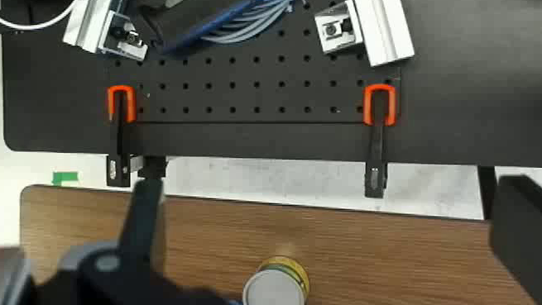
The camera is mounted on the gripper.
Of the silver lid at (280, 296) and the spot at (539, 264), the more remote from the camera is the silver lid at (280, 296).
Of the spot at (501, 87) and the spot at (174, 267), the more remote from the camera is the spot at (174, 267).
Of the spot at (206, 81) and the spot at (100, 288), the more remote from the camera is the spot at (206, 81).
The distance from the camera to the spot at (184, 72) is 653 millimetres.
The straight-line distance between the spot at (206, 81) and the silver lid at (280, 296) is 237 millimetres.
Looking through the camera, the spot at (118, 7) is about 647 millimetres away.
